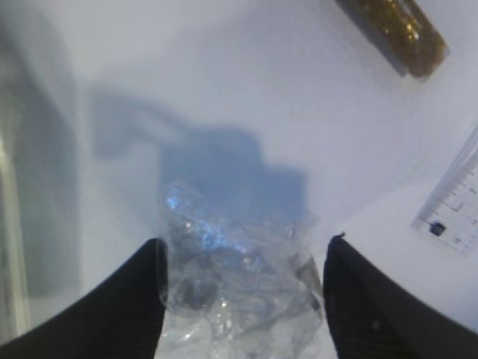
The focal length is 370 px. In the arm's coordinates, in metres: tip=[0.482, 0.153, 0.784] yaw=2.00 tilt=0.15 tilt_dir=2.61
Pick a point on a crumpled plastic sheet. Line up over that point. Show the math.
Crumpled plastic sheet: pixel (239, 292)
Where the gripper would land: (245, 259)
Error right in the image ≈ -0.003 m
Error up in the image ≈ -0.009 m
Image right, in the arm's axes = (cos(yaw), sin(yaw)) = (cos(2.00), sin(2.00)) = (-0.416, 0.909)
Image up, in the arm's axes = (-sin(yaw), cos(yaw)) = (-0.909, -0.416)
Move = error right × image right + error up × image up = -0.003 × (-0.416, 0.909) + (-0.009) × (-0.909, -0.416) = (0.009, 0.001) m
Goal = tip + move = (0.482, 0.153) + (0.009, 0.001) = (0.491, 0.154) m
Length of the move = √(0.009² + 0.001²) = 0.009 m
Lined up already (within 0.02 m)? 0.009 < 0.02, so yes
